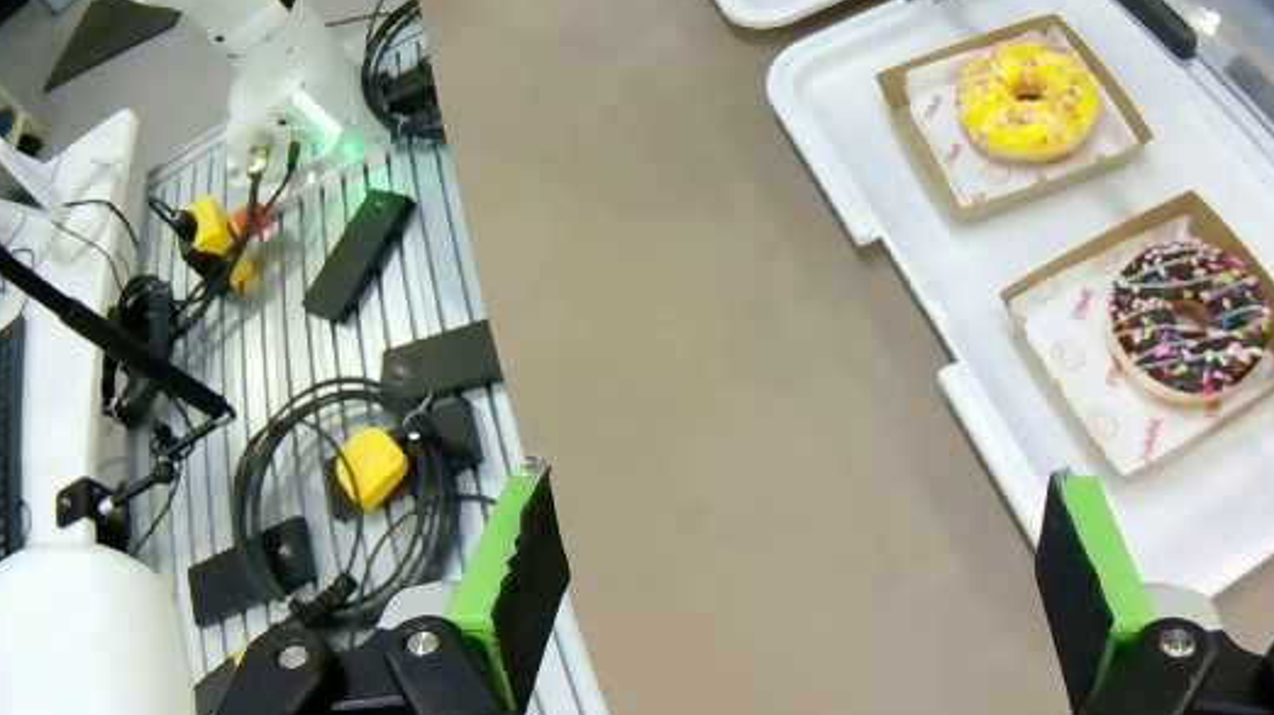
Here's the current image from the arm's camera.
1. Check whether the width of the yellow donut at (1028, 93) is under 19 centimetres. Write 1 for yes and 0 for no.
1
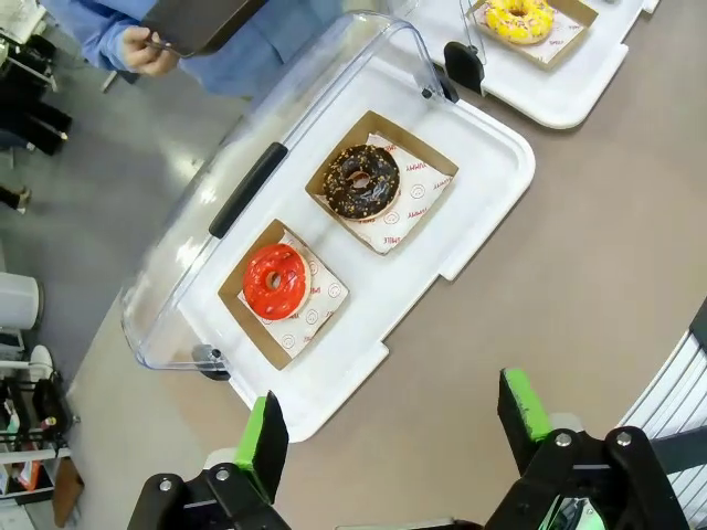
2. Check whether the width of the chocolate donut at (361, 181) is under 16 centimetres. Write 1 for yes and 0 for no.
1
